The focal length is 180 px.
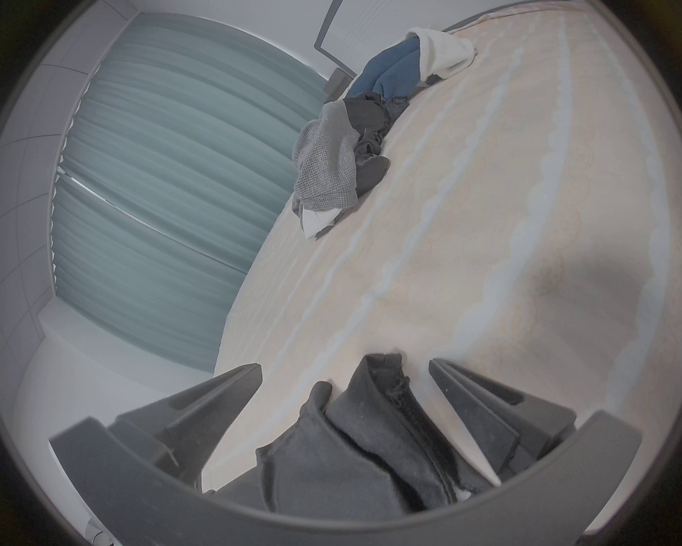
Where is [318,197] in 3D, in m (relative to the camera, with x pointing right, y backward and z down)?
(-0.030, -0.233, -0.100)

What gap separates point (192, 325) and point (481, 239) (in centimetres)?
226.3

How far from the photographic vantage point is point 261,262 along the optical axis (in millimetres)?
796

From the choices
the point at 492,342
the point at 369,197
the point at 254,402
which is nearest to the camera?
the point at 492,342

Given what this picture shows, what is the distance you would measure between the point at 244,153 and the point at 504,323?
1.592 meters

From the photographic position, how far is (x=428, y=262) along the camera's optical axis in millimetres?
121

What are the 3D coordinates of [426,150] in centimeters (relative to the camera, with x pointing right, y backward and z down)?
(9.6, -17.1, -13.7)

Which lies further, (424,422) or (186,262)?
(186,262)

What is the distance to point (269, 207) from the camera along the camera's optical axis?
136.6cm

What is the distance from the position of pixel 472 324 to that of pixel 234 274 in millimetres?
1750

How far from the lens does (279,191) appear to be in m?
1.335

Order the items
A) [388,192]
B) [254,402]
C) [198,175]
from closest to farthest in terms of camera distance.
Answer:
[388,192] < [254,402] < [198,175]

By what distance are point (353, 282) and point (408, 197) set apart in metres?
0.100

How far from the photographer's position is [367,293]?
15.9 centimetres

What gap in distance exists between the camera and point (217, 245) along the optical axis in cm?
135.0

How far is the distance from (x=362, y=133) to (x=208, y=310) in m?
1.962

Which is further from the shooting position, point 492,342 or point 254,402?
point 254,402

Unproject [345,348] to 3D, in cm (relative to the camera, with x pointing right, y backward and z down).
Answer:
(0.4, -15.0, 6.4)

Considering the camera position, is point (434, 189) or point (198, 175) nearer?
point (434, 189)

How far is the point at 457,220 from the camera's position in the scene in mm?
113

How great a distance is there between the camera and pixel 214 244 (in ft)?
4.386

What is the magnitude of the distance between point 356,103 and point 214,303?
1895 millimetres

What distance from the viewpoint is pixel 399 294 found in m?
0.131
